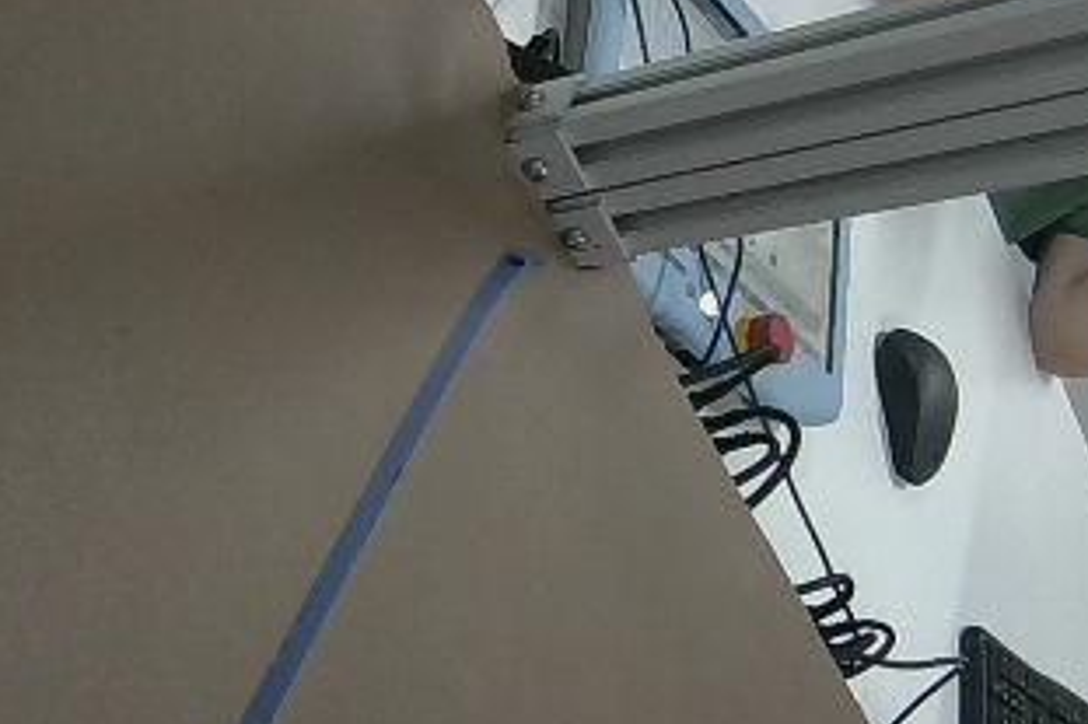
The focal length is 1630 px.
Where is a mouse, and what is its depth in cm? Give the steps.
Position in the image: (914, 379)
Opposite edges: (916, 334), (916, 484)
Size in pixels = 484 - 334 = 150 px
True size: about 10.4 cm
Distance from the camera = focal length * true size / size in pixels = 1630 * 10.4 / 150 = 113.0 cm
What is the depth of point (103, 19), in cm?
43.1
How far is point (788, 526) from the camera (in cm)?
97.2
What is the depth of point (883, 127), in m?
0.52
